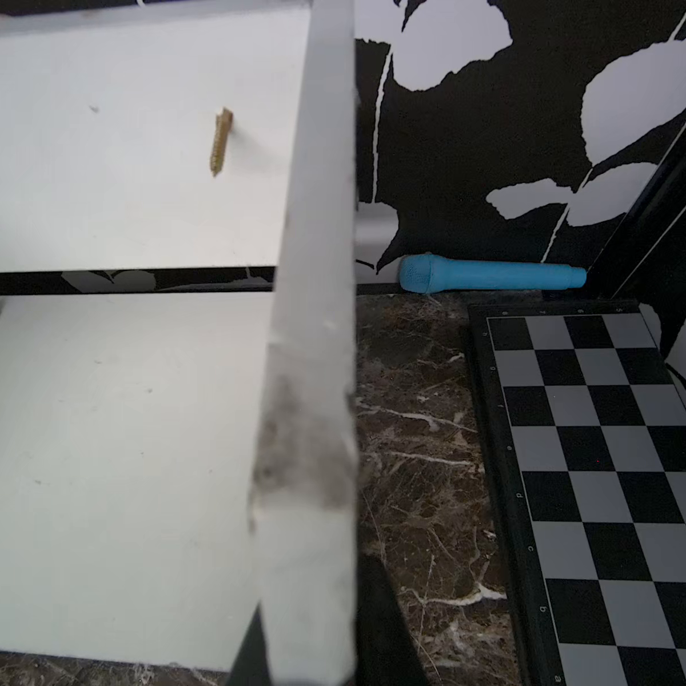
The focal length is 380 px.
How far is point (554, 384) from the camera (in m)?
0.379
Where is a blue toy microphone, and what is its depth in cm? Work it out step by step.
Position in the image: (490, 278)
Edges: (398, 274), (586, 274)
Size in pixels = 586 - 398 = 188 px
Physical size ≈ 23.3 cm
Depth = focal length · physical size / size in pixels = 380 · 23.3 / 188 = 47.1 cm
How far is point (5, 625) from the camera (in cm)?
15.1
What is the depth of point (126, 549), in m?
0.155
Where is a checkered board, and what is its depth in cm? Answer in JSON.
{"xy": [610, 475], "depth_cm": 33.4}
